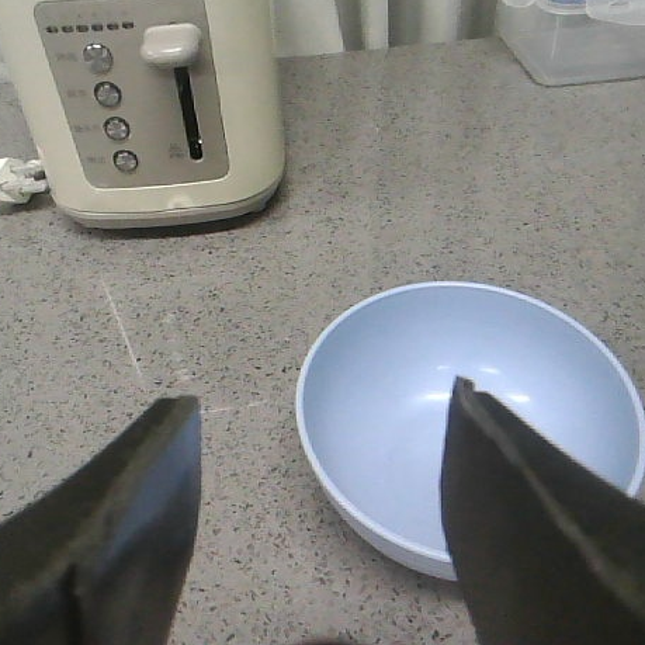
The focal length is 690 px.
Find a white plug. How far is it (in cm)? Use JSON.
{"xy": [9, 181], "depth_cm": 45.6}
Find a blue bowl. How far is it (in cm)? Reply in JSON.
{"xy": [380, 368], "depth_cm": 32.5}
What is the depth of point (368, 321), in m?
0.317
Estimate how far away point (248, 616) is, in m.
0.269
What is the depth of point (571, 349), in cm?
30.0
